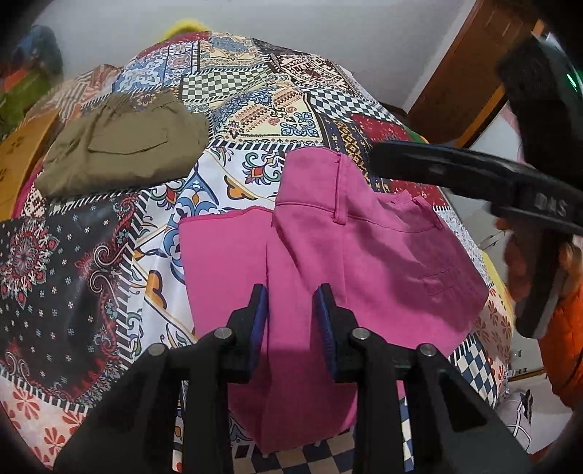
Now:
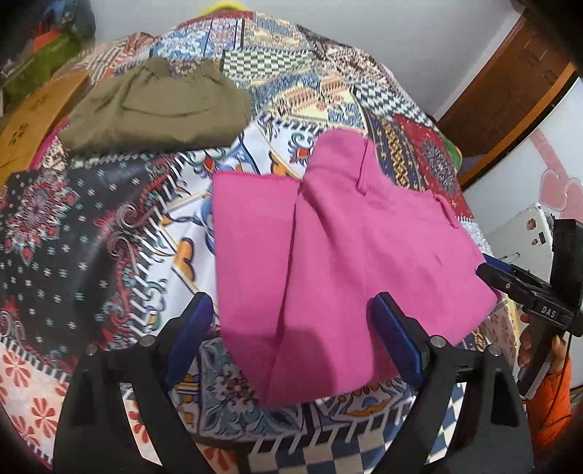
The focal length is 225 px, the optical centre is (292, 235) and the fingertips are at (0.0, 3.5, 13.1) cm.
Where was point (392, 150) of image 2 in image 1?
[350, 153]
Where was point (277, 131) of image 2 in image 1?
[230, 154]
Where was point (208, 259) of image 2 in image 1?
[176, 287]
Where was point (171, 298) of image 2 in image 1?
[146, 326]
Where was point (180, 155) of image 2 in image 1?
[143, 192]
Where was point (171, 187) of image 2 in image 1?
[138, 224]
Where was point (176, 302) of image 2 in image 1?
[151, 328]
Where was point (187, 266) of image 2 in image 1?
[157, 296]
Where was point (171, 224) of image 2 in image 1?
[142, 257]
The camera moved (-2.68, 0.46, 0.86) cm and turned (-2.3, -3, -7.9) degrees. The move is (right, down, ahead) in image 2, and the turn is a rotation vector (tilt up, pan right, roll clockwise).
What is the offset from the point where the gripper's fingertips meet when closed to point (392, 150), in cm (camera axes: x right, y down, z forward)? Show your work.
In image 1: (350, 153)
Lens distortion: too large to triangulate
Depth by eye ≈ 26.5 cm
Right of the camera ≈ 13.5 cm
Down from the camera ≈ -11.4 cm
Offset = (right, down, depth) − fingertips = (13.5, -11.4, 26.5) − (0.0, 3.5, 13.1) = (13.5, -14.9, 13.4) cm
Between the fingers? no
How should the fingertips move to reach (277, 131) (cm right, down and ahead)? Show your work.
In image 1: (230, 154)
Lens distortion: too large to triangulate
Depth by eye ≈ 22.2 cm
Right of the camera ≈ -1.7 cm
Down from the camera ≈ -11.1 cm
Offset = (right, down, depth) − fingertips = (-1.7, -11.1, 22.2) − (0.0, 3.5, 13.1) = (-1.7, -14.6, 9.1) cm
Between the fingers? no
